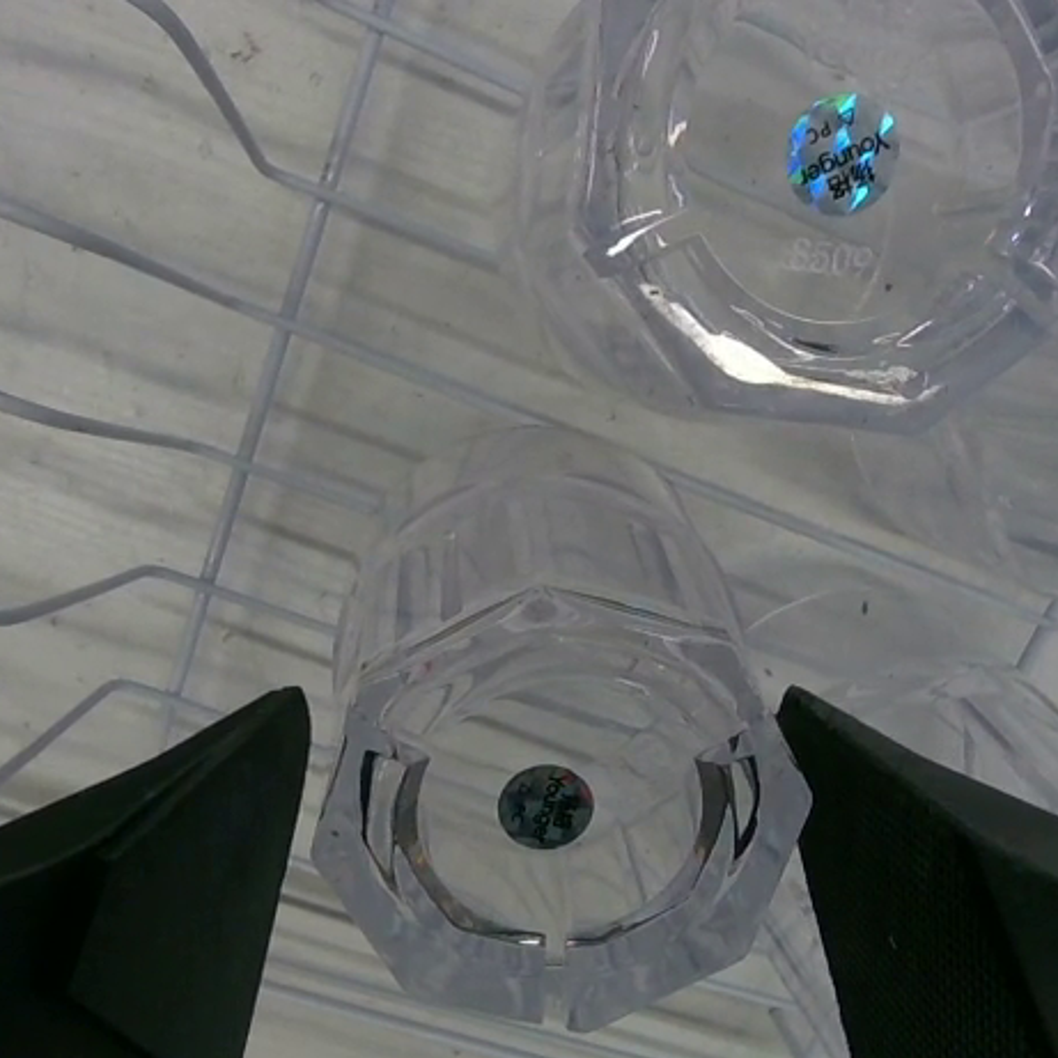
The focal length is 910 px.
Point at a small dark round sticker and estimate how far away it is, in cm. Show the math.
Pixel: (547, 804)
Opposite edges: (499, 807), (593, 807)
Size in the image = 593 - 499 = 94 px
Physical size ≈ 1.3 cm
Distance = focal length * physical size / size in the image = 910 * 1.3 / 94 = 12.6 cm
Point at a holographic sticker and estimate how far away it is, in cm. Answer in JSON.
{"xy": [836, 143], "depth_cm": 10.1}
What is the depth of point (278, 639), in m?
0.230
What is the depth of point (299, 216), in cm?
20.1
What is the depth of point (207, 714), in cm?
23.6
